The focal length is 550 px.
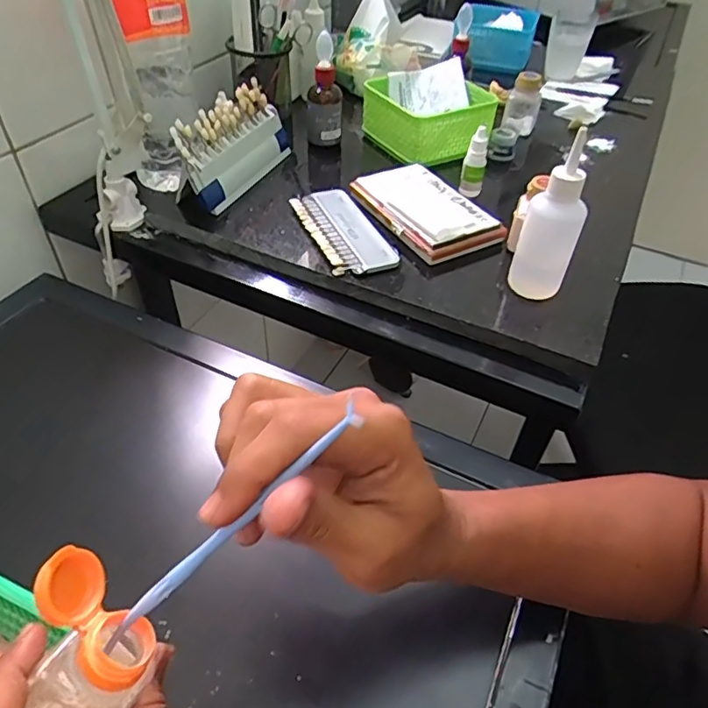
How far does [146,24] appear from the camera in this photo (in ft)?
1.809

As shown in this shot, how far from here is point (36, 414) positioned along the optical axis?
548mm

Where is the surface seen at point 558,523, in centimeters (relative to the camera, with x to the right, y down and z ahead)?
(12.1, 10.1, 32.8)

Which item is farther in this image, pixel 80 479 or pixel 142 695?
pixel 80 479

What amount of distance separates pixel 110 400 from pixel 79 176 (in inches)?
11.17

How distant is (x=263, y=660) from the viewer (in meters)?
0.353

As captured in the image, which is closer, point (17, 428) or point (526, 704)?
point (526, 704)

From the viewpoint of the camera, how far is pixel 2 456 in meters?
0.532

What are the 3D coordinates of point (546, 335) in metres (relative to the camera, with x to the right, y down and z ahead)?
(0.167, -0.016, 0.479)

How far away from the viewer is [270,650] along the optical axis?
35.7cm

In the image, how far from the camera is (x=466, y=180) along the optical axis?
0.627m

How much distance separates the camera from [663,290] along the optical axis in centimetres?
109.7

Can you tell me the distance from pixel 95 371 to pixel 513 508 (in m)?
0.428

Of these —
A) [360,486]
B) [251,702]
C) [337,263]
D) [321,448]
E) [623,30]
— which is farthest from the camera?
[623,30]

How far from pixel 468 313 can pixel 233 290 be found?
0.231 meters

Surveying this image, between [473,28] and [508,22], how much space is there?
2.39 inches

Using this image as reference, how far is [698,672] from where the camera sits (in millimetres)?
479

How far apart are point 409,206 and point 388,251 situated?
60 mm

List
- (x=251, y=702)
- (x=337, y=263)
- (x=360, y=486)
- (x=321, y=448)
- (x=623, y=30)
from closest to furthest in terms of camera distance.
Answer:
(x=321, y=448)
(x=360, y=486)
(x=251, y=702)
(x=337, y=263)
(x=623, y=30)

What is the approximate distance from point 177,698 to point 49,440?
1.026 ft

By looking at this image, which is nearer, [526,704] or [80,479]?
[526,704]

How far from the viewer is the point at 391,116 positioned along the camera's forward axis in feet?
2.219

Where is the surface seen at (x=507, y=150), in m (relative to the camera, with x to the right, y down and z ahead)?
(0.196, -0.259, 0.703)
